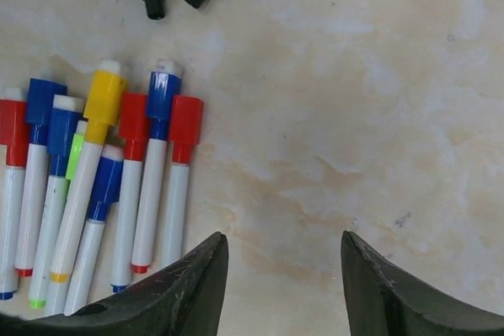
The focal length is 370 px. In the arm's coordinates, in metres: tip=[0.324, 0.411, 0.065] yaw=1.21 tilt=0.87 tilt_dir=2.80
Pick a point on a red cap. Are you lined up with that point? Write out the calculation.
Red cap: at (185, 115)
Spot straight below the gripper: (287, 228)
Offset right in the image: about -0.050 m
Offset up in the image: about 0.057 m
Image right, in the arm's axes = (cos(yaw), sin(yaw)) = (cos(1.21), sin(1.21)) = (0.353, 0.936)
Image up, in the arm's axes = (-sin(yaw), cos(yaw)) = (-0.936, 0.353)
Move = offset right * image right + offset up * image up = -0.050 * (0.353, 0.936) + 0.057 * (-0.936, 0.353) = (-0.071, -0.027) m
New position = tip + move = (0.324, 0.411) + (-0.071, -0.027) = (0.253, 0.384) m
Distance to move = sqrt((-0.071)^2 + (-0.027)^2) = 0.076 m
Lined up (within 0.02 m)? 0.076 >= 0.02, so no
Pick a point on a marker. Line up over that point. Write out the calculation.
Marker: at (166, 76)
Spot straight below the gripper: (287, 228)
Offset right in the image: about -0.060 m
Offset up in the image: about 0.076 m
Image right, in the arm's axes = (cos(yaw), sin(yaw)) = (cos(1.21), sin(1.21)) = (0.353, 0.936)
Image up, in the arm's axes = (-sin(yaw), cos(yaw)) = (-0.936, 0.353)
Move = offset right * image right + offset up * image up = -0.060 * (0.353, 0.936) + 0.076 * (-0.936, 0.353) = (-0.092, -0.029) m
New position = tip + move = (0.324, 0.411) + (-0.092, -0.029) = (0.232, 0.382) m
Distance to move = sqrt((-0.092)^2 + (-0.029)^2) = 0.096 m
Lined up before moving (within 0.02 m)? 0.096 >= 0.02, so no
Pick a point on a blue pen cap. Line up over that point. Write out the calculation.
Blue pen cap: at (109, 171)
Spot straight below the gripper: (287, 228)
Offset right in the image: about -0.090 m
Offset up in the image: about 0.029 m
Image right, in the arm's axes = (cos(yaw), sin(yaw)) = (cos(1.21), sin(1.21)) = (0.353, 0.936)
Image up, in the arm's axes = (-sin(yaw), cos(yaw)) = (-0.936, 0.353)
Move = offset right * image right + offset up * image up = -0.090 * (0.353, 0.936) + 0.029 * (-0.936, 0.353) = (-0.059, -0.074) m
New position = tip + move = (0.324, 0.411) + (-0.059, -0.074) = (0.265, 0.337) m
Distance to move = sqrt((-0.059)^2 + (-0.074)^2) = 0.095 m
Lined up before moving (within 0.02 m)? 0.095 >= 0.02, so no
